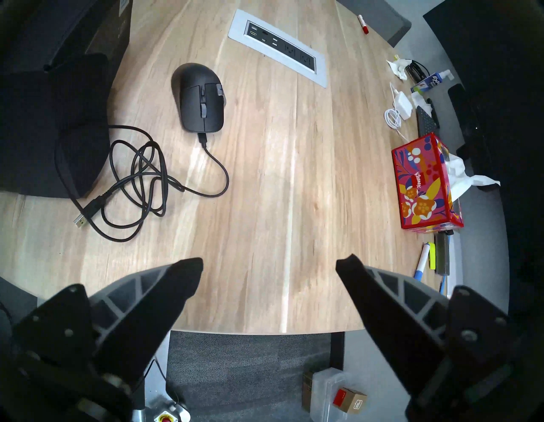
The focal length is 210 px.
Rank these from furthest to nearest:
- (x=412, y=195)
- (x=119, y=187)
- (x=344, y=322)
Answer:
1. (x=412, y=195)
2. (x=344, y=322)
3. (x=119, y=187)

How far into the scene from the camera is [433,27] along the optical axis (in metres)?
0.771

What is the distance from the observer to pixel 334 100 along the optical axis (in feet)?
1.545

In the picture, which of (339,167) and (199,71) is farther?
(339,167)

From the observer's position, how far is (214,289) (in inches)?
10.04

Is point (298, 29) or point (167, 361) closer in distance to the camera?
point (298, 29)

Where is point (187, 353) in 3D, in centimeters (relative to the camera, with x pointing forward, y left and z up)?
(80.9, 35.6, -65.0)

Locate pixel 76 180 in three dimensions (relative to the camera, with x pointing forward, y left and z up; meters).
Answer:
(0.177, 0.192, 0.025)

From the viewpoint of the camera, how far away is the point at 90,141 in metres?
0.171

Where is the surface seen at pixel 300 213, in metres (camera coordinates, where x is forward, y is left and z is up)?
(0.347, -0.053, -0.014)

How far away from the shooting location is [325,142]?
41.9cm

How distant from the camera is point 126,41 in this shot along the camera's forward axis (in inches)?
9.71

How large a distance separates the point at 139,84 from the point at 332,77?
0.443 meters

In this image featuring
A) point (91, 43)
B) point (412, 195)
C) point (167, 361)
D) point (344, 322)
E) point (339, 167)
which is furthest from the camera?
point (167, 361)

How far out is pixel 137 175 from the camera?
0.765 ft

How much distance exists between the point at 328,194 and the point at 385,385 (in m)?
1.099

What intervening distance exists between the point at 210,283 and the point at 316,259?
177 millimetres

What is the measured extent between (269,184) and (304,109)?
0.638ft

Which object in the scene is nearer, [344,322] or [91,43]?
[91,43]

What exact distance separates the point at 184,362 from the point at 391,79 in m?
1.433

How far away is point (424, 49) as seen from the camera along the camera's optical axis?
95.4 centimetres

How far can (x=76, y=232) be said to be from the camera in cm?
19.5

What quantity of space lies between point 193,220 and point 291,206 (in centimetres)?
15.7
